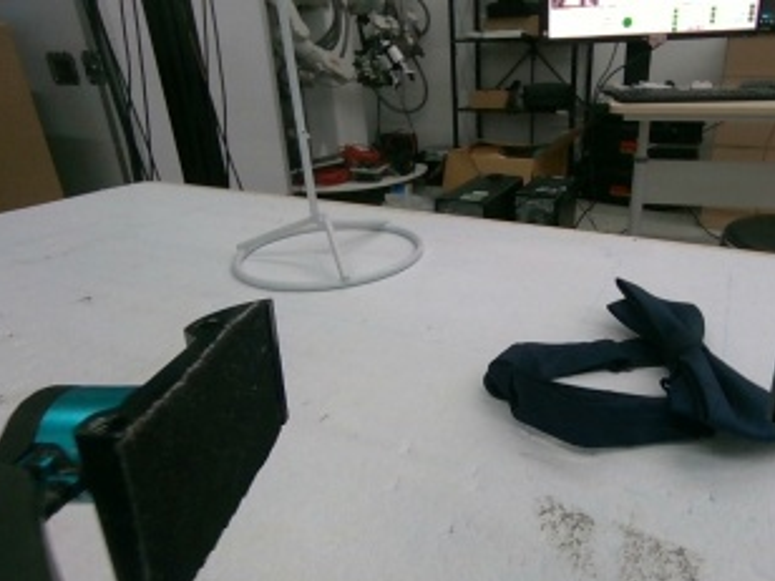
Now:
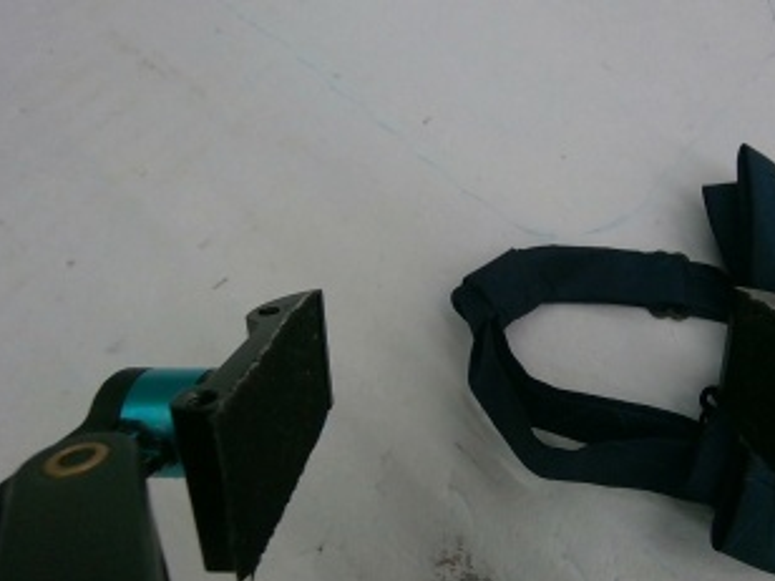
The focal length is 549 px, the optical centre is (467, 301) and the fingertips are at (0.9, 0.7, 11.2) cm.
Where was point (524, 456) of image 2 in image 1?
[574, 439]
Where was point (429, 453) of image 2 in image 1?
[506, 462]
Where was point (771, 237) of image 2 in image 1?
[661, 315]
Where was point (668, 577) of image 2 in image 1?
[701, 482]
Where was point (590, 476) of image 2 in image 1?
[621, 440]
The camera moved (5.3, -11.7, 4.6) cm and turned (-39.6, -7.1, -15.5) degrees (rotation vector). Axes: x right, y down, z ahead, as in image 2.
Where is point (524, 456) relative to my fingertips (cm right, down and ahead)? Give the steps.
In image 1: (574, 439)
Lens distortion: small
With the camera's turn undone = (574, 439) rotated by (39.6, 7.1, 15.5) degrees = (668, 80)
Disparity in y = 80 - 456 = -376 px
Pixels from centre = 80 - 301 = -221 px
Depth = (focal length * move down - pixels from centre * move ahead) / disparity = (549 * (-11.7) - (-221) * 4.6) / (-376) = (-6423.3 - (-1016.6)) / (-376) = -5406.7 / (-376) = 14.4 cm
Right of the camera = (x - centre x) * depth / focal length = (524 - 467) * 14.4 / 549 = 1.5 cm
Down from the camera = (y - centre y) * depth / focal length = (456 - 301) * 14.4 / 549 = 4.1 cm
From the fingertips = (right, down, depth) - fingertips = (1.5, 4.1, 14.4) - (0.9, 0.7, 11.2) = (0.6, 3.4, 3.2) cm
Between the fingers? no
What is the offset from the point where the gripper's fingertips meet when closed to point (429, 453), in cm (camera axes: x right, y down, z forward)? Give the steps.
In image 1: (506, 462)
Lens distortion: small
With the camera's turn undone = (506, 462) rotated by (39.6, 7.1, 15.5) degrees = (588, 85)
Disparity in y = 85 - 453 = -368 px
Pixels from centre = 85 - 301 = -216 px
Depth = (focal length * move down - pixels from centre * move ahead) / disparity = (549 * (-11.7) - (-216) * 4.6) / (-368) = (-6423.3 - (-993.6)) / (-368) = -5429.7 / (-368) = 14.8 cm
Right of the camera = (x - centre x) * depth / focal length = (429 - 467) * 14.8 / 549 = -1.0 cm
Down from the camera = (y - centre y) * depth / focal length = (453 - 301) * 14.8 / 549 = 4.1 cm
From the fingertips = (right, down, depth) - fingertips = (-1.0, 4.1, 14.8) - (0.9, 0.7, 11.2) = (-1.9, 3.4, 3.6) cm
Between the fingers? no
